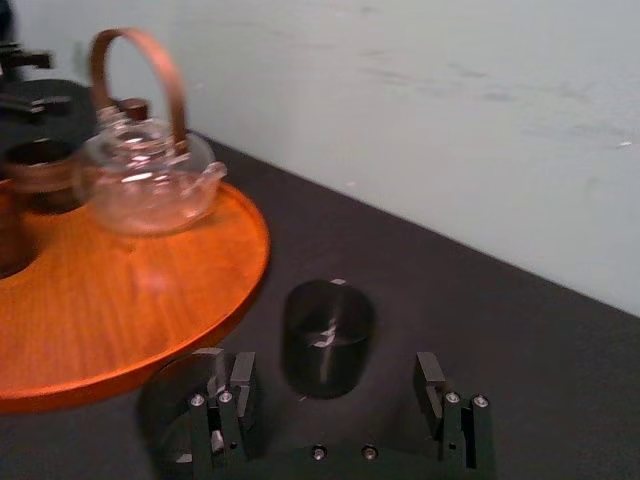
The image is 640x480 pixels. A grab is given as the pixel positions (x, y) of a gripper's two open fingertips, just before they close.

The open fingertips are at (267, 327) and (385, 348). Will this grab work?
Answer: Yes

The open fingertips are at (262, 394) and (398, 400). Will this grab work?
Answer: No

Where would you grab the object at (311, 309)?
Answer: [[267, 328], [384, 349]]

